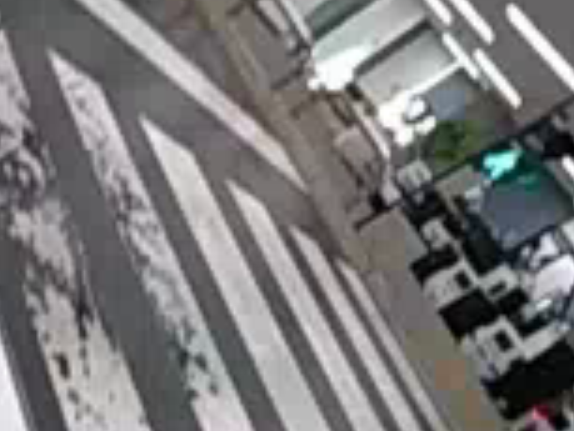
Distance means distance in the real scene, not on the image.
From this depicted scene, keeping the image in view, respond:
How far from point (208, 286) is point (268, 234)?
4.686ft

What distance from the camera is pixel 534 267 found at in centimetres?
697.0

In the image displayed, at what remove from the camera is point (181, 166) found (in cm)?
399.4

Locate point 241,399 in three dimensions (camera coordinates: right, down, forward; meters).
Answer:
(-0.173, 0.652, 2.950)

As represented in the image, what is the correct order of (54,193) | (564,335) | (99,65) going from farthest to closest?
1. (564,335)
2. (99,65)
3. (54,193)

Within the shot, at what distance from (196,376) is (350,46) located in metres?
4.529

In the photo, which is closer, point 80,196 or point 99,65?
point 80,196

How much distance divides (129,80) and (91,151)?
3.773ft

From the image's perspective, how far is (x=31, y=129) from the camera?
2.677 meters

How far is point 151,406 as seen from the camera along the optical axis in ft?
7.647

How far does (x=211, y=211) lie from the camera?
12.973 feet

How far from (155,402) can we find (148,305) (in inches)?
16.72

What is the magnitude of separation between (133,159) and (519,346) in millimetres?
4508

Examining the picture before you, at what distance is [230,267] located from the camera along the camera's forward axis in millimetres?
3725

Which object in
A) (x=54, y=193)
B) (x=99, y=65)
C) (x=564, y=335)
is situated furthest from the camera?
(x=564, y=335)

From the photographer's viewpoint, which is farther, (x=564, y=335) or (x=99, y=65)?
(x=564, y=335)

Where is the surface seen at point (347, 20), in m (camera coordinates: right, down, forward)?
(0.452, -1.577, 6.701)

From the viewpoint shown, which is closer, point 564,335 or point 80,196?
point 80,196

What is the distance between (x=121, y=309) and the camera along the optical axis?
2.509 meters

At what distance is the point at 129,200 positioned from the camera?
310.2 cm

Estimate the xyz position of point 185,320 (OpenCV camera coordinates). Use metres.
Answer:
(-0.370, 0.373, 2.910)

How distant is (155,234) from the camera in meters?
3.151

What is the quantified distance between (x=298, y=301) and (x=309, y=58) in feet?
9.629
